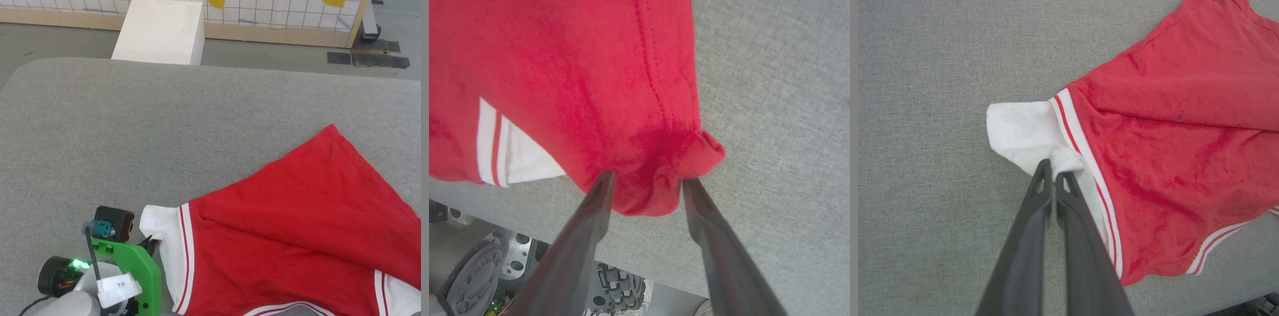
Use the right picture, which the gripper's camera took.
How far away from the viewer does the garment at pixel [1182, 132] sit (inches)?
approx. 8.3in
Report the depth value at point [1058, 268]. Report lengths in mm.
approx. 170mm
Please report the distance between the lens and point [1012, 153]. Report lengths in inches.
approx. 6.2in
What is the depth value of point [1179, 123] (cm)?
approx. 21.1cm
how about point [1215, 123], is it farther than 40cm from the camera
nope
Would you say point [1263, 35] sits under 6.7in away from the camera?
nope
